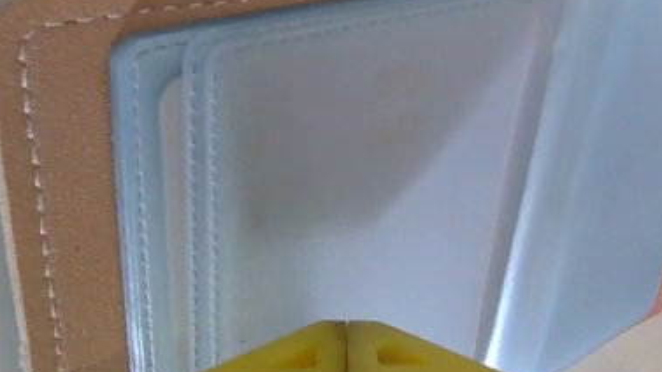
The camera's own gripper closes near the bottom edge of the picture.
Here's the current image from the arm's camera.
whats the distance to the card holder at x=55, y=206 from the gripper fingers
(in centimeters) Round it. 4
